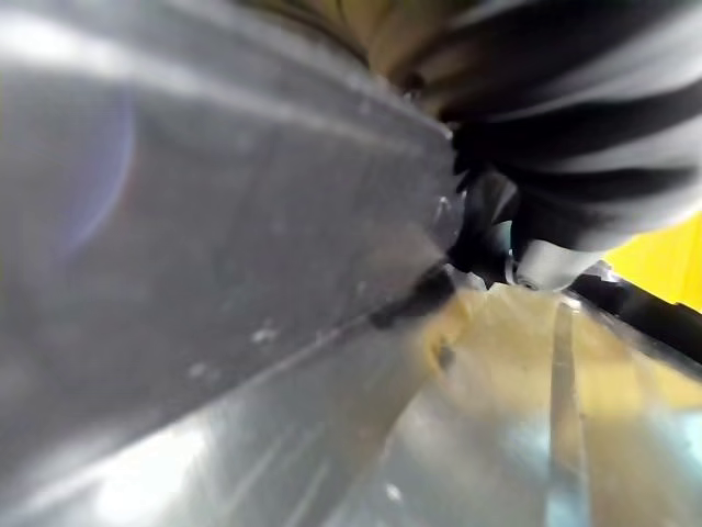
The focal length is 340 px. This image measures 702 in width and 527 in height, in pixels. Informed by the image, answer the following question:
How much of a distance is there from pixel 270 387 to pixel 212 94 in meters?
0.070

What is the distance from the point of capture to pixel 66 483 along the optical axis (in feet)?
0.205

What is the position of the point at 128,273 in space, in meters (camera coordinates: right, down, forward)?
(-0.045, -0.002, 0.067)

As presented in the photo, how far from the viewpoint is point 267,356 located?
10.1 cm

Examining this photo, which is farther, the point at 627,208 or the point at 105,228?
the point at 627,208

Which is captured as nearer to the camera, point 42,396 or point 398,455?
point 42,396

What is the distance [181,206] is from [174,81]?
22mm

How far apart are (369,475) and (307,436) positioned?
17mm

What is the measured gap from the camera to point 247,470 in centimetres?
7.3

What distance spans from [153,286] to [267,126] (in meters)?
0.043

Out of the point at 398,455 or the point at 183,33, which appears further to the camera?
the point at 398,455

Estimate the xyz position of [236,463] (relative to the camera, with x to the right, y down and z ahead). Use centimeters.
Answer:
(-2.6, 3.9, 7.4)

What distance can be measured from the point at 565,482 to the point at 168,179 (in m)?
0.123

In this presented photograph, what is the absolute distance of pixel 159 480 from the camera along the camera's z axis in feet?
0.221

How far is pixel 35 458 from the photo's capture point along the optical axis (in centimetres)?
6.1

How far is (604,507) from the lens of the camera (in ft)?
0.304

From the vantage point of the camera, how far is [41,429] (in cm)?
6.2

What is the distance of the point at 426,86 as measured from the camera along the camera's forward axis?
0.287 feet

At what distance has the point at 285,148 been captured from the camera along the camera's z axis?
0.083 metres

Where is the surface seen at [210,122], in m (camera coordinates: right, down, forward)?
(-0.030, -0.032, 0.069)

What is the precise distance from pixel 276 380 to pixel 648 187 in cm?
10.5
